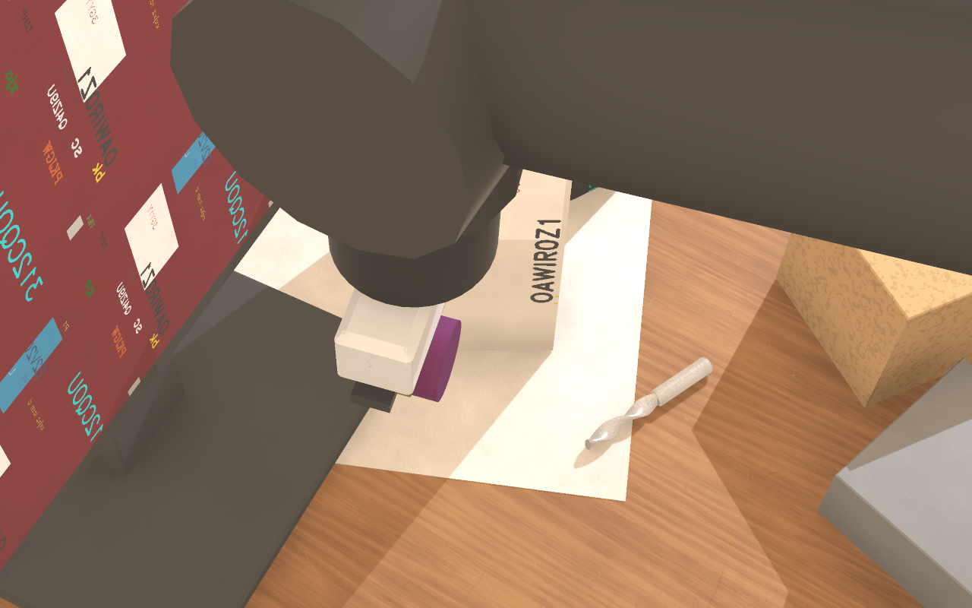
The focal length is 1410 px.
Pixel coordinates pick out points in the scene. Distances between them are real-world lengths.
[INFO] range point column 962, row 405 to point column 764, row 257: 0.155 m
[INFO] point column 764, row 257 depth estimate: 0.833 m
[INFO] farther from lens, point column 719, row 78 or point column 601, row 596: point column 601, row 596
